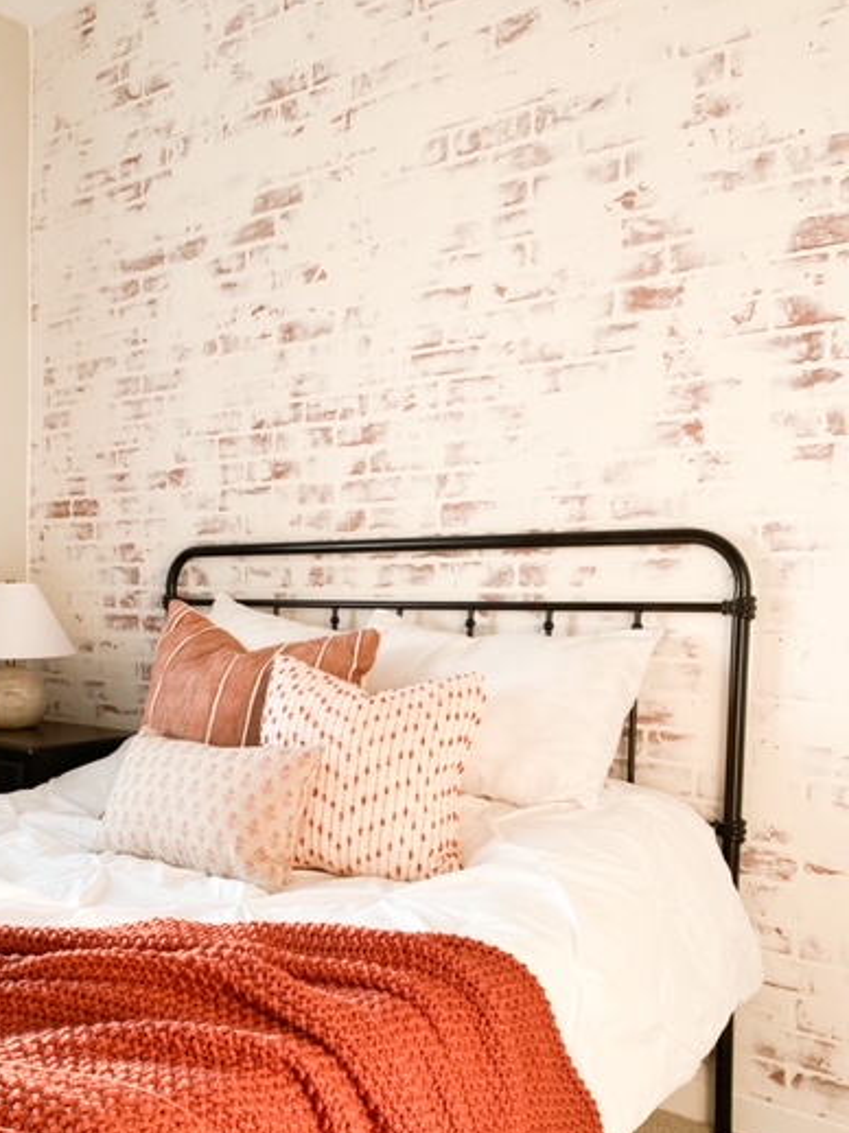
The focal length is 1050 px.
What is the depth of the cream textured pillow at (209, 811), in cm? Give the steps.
Opposite edges: (114, 778), (302, 824)
True span ≈ 31.8 cm
Span in pixels = sqrt((302 - 114)^2 + (824 - 778)^2) = 194 px
Depth = focal length * true span / span in pixels = 1050 * 31.8 / 194 = 172.1 cm
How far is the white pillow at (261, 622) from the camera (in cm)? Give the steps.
Opposite edges: (213, 599), (324, 637)
True span ≈ 27.5 cm
Span in pixels = sqrt((324 - 213)^2 + (637 - 599)^2) = 117 px
Depth = focal length * true span / span in pixels = 1050 * 27.5 / 117 = 246.8 cm
